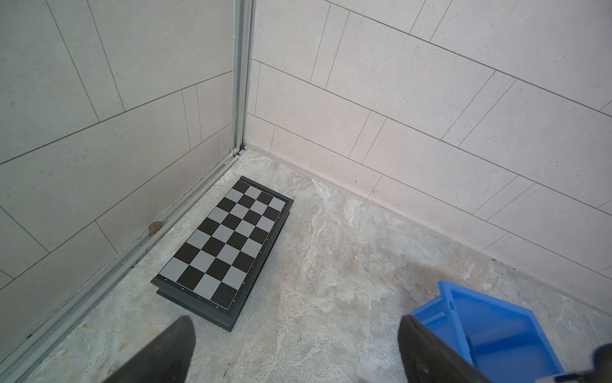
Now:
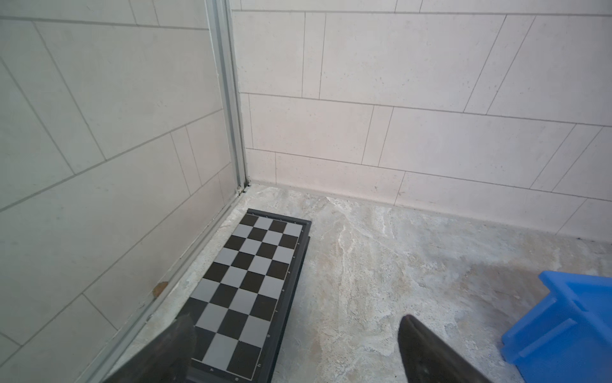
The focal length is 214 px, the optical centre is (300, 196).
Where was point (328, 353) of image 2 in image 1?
[284, 302]
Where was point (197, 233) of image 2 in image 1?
[190, 183]
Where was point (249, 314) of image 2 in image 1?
[231, 265]
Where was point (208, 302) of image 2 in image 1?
[200, 249]
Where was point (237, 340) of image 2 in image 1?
[220, 281]
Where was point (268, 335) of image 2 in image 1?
[243, 282]
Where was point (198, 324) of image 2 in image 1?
[191, 264]
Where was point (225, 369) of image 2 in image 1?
[209, 299]
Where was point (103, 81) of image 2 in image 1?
[131, 38]
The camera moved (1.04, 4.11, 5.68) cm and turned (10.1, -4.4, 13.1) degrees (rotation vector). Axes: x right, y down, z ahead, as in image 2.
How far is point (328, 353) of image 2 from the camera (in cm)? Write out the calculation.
In image 1: (284, 302)
Lens distortion: small, but non-square pixels can throw off triangulation
Depth: about 24.8 cm
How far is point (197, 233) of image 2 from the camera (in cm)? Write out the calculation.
In image 1: (190, 183)
Lens distortion: small
With the camera's turn undone = (190, 183) rotated by (-10.1, 4.4, -13.1) degrees = (213, 243)
Parallax in x = 213 - 197 = 16 px
Pixels from centre = 213 - 300 = -87 px
Depth = (focal length * move right - pixels from centre * move ahead) / parallax = (214 * 1.04 - (-87) * 5.68) / 16 = (222.56 - (-494.16)) / 16 = 716.72 / 16 = 44.8 cm
